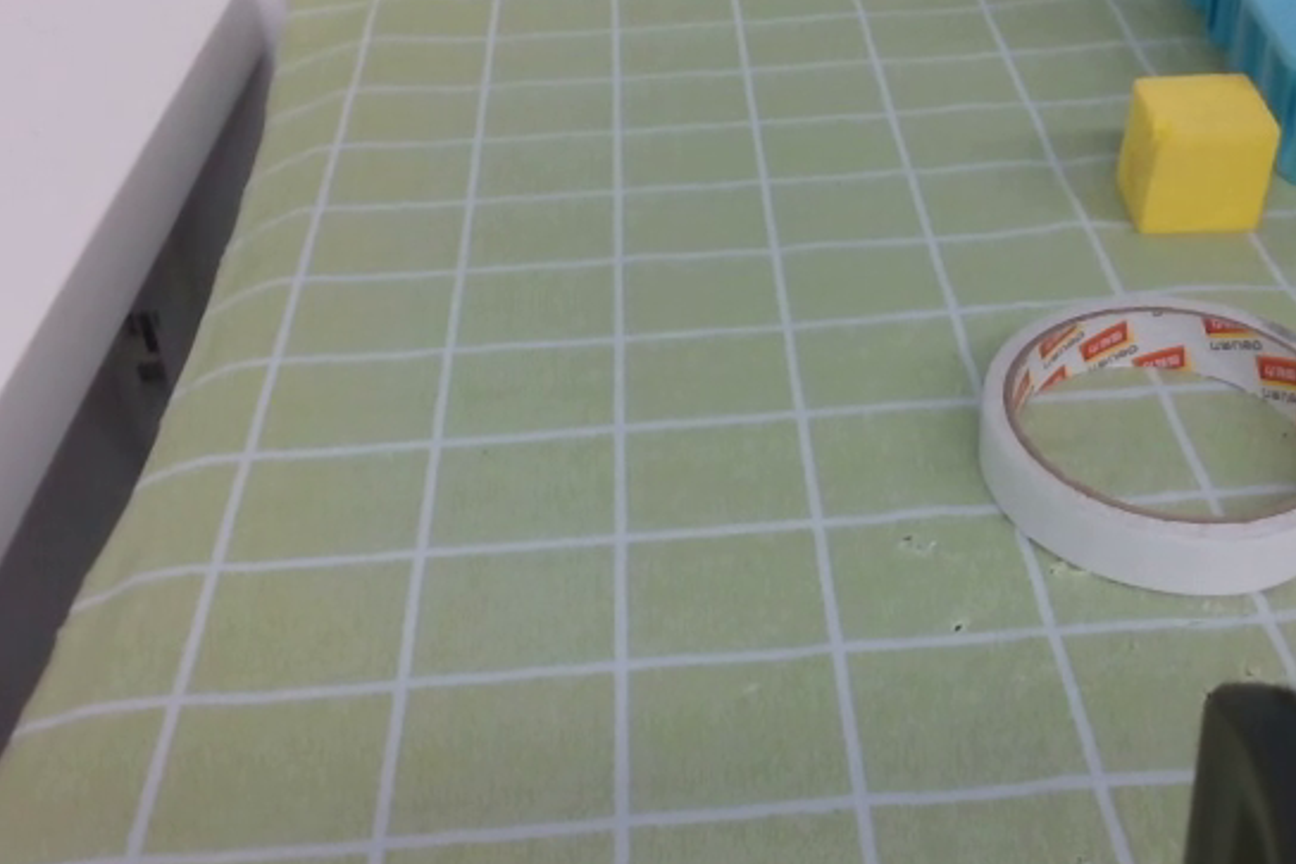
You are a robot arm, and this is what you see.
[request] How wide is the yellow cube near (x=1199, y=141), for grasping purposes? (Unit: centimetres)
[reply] 4.6 centimetres
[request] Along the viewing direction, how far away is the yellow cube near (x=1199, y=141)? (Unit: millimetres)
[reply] 443 millimetres
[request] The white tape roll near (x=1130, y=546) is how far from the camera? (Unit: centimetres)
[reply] 34.0 centimetres
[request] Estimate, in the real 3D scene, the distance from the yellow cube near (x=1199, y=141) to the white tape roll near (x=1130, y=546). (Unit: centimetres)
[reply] 16.1 centimetres
